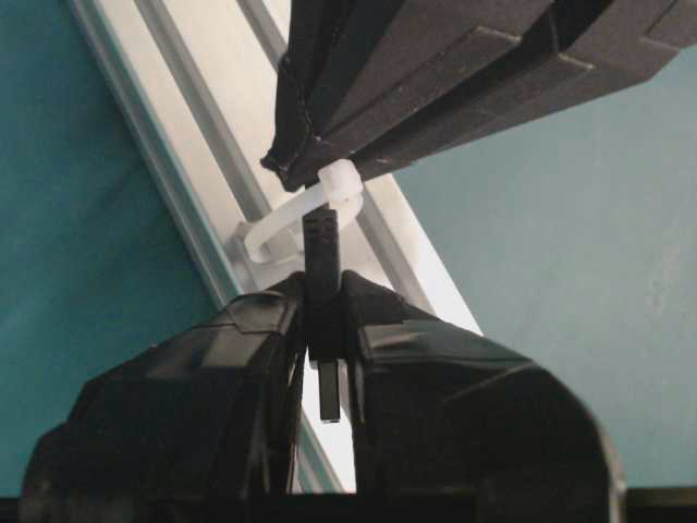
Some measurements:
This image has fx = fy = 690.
Input: The spot at (453,133) is how far from the spot at (63,347) (cm)?
Output: 12
Input: 20 centimeters — is the spot at (473,85) closer than that to the camera? Answer yes or no.
Output: yes
Input: Checking: how far is the spot at (332,305) from the spot at (221,63) (cm)?
Output: 8
